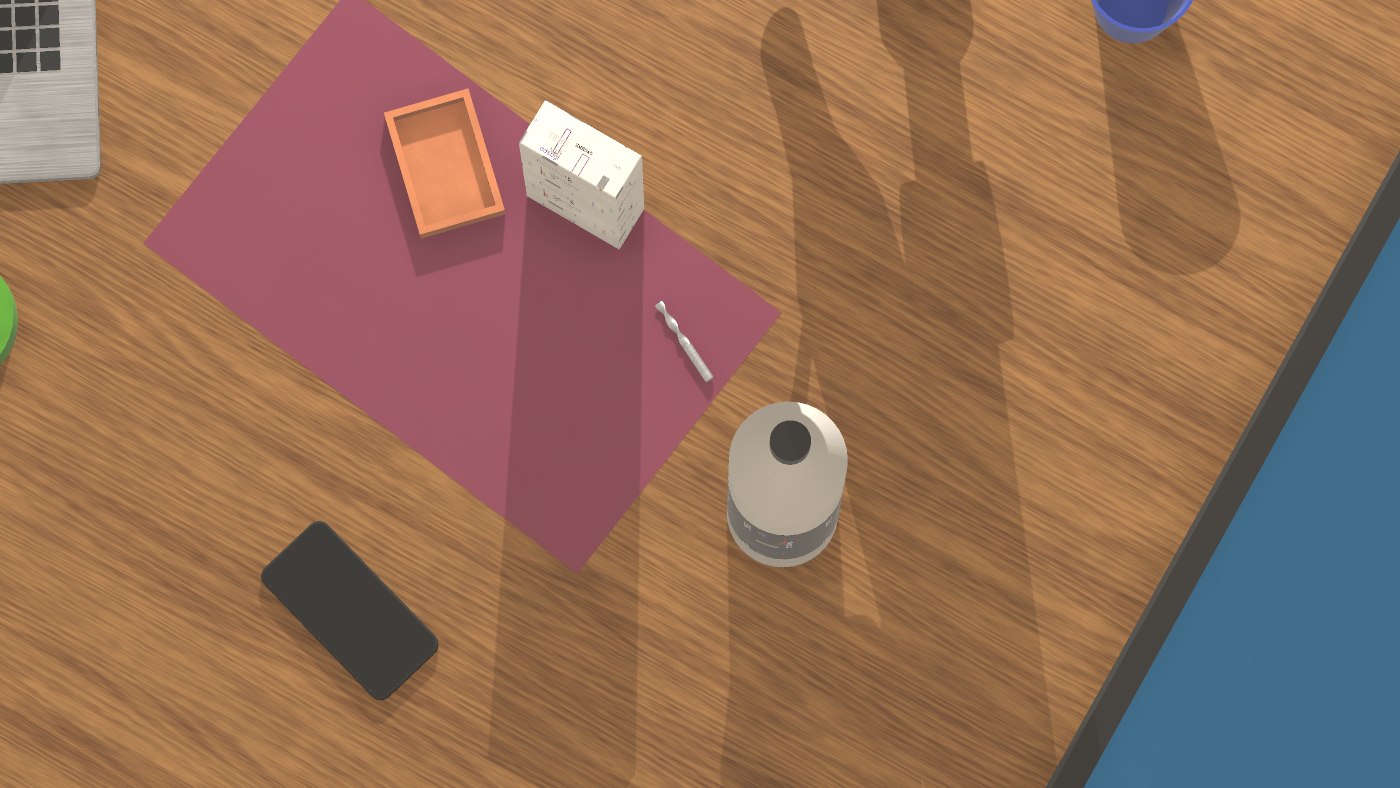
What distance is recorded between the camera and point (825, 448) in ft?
11.27

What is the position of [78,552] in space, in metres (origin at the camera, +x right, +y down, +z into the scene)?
(-0.489, 0.125, 3.687)

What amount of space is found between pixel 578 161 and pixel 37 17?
1.624ft

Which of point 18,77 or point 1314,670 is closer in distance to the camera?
point 18,77

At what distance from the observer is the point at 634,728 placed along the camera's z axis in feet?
12.01

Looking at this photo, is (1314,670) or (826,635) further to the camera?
(1314,670)

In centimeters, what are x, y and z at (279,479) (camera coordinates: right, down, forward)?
(-33.2, 6.8, 369.8)

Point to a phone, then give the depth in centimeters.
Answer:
(349, 610), 367.0 centimeters

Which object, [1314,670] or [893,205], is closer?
[893,205]

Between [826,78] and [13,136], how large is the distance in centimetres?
65.2

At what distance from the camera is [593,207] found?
3638 mm

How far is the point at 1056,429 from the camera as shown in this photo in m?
3.71

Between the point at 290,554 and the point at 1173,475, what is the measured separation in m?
0.70

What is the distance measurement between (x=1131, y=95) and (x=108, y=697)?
94.4 cm

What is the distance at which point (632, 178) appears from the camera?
358.6 centimetres

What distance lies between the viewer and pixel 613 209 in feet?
11.82

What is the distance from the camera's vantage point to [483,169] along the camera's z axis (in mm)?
3743

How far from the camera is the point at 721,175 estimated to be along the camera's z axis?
3746 millimetres

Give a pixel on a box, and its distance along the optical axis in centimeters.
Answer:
[582, 174], 356.4 centimeters
